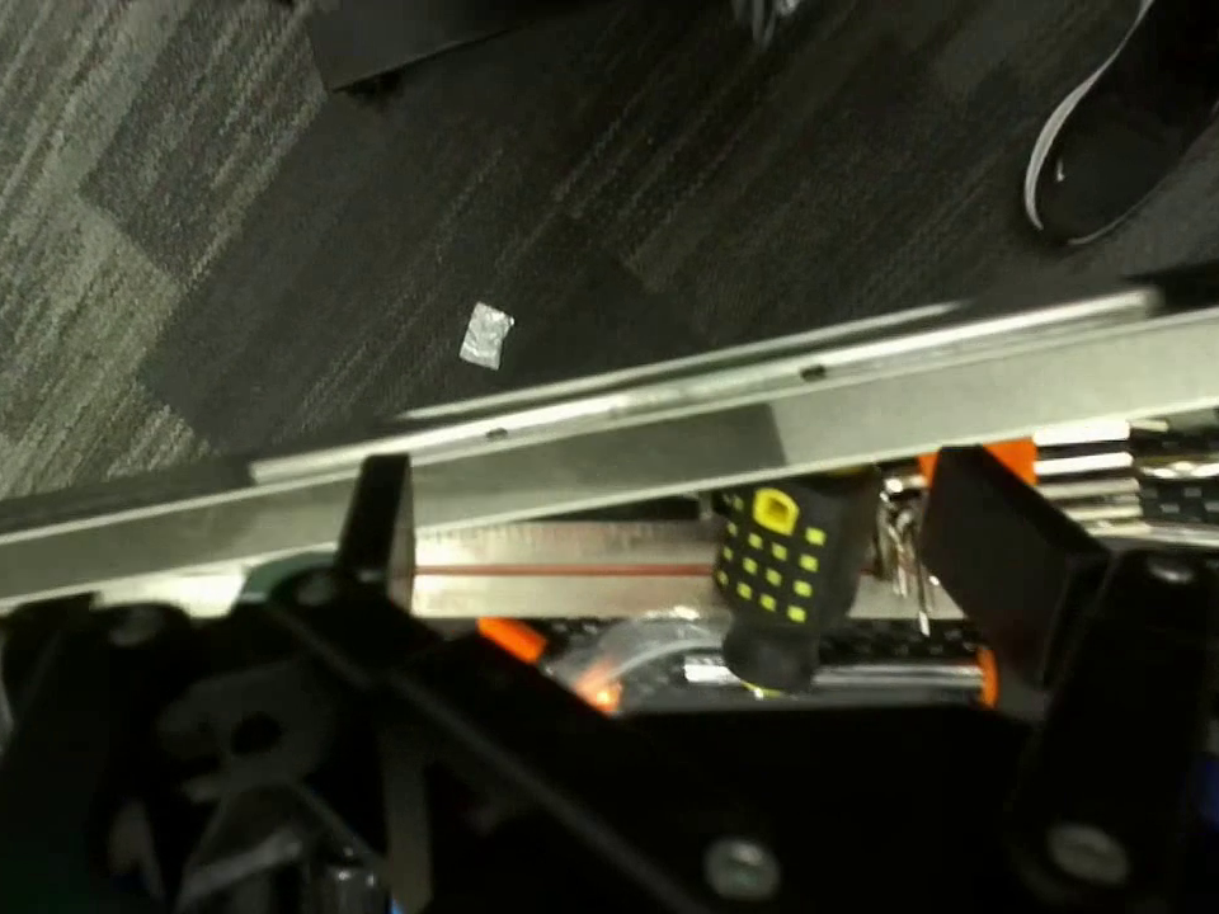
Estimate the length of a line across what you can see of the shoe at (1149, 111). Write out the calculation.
Actual size ≈ 11.2 cm
Opposite edges: (1096, 69), (1190, 144)
Size in pixels = √((1190 - 1096)² + (144 - 69)²) = 120 px
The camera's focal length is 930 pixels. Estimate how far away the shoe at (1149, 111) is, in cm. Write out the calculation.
Distance = focal length × actual size / size in pixels = 930 × 11.2 / 120 = 86.8 cm
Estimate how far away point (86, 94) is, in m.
1.13
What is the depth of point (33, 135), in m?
1.16
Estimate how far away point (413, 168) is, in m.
1.06
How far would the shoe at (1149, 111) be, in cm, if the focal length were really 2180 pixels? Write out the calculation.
Distance = focal length × actual size / size in pixels = 2180 × 11.2 / 120 = 203.5 cm
